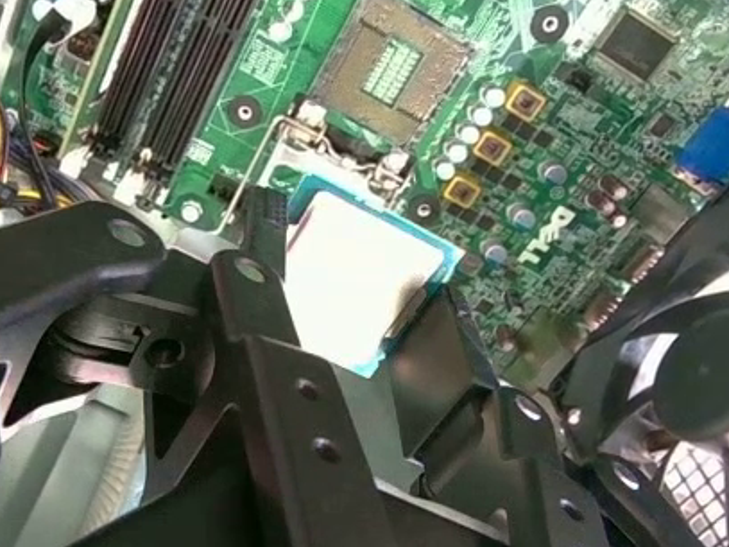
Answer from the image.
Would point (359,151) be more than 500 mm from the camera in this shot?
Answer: nope
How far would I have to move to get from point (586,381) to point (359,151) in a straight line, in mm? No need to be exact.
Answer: 110
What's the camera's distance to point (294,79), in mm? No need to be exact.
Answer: 248
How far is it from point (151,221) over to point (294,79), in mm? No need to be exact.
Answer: 82
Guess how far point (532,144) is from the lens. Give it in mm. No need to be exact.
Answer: 262
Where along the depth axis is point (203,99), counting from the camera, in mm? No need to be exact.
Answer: 245
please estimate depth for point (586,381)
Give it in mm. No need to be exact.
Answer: 233
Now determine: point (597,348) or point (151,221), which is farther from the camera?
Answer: point (151,221)
